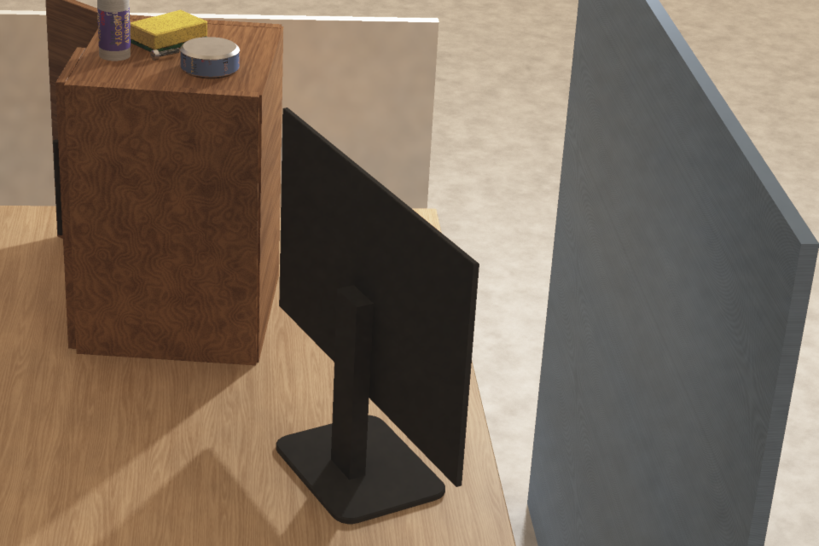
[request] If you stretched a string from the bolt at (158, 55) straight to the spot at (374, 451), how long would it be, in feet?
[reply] 2.2 ft.
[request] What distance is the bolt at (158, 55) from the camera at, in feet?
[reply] 8.2 ft.
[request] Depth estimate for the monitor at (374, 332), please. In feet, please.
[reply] 7.4 ft.
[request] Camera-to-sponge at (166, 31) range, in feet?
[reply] 8.3 ft.
